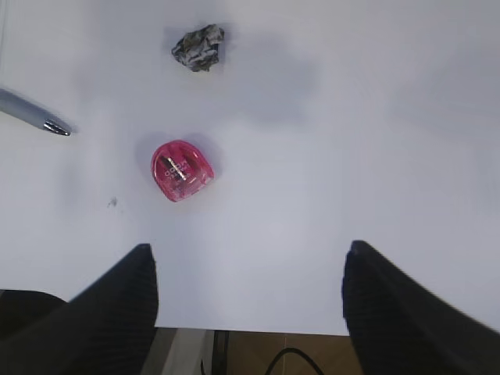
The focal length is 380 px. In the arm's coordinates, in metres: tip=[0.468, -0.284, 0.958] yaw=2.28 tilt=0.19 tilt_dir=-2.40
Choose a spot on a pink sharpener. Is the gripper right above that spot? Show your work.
Pink sharpener: at (181, 171)
Where the gripper would land: (245, 155)
Gap right in the image ≈ -0.045 m
Gap up in the image ≈ -0.008 m
Image right, in the arm's axes = (cos(yaw), sin(yaw)) = (cos(2.28), sin(2.28)) = (-0.651, 0.759)
Image up, in the arm's axes = (-sin(yaw), cos(yaw)) = (-0.759, -0.651)
Move = gap right × image right + gap up × image up = -0.045 × (-0.651, 0.759) + (-0.008) × (-0.759, -0.651) = (0.035, -0.029) m
Goal = tip + move = (0.468, -0.284) + (0.035, -0.029) = (0.503, -0.313) m
Distance to move = √(0.035² + (-0.029)²) = 0.045 m
Lined up (within 0.02 m)? 0.045 ≥ 0.02, so no
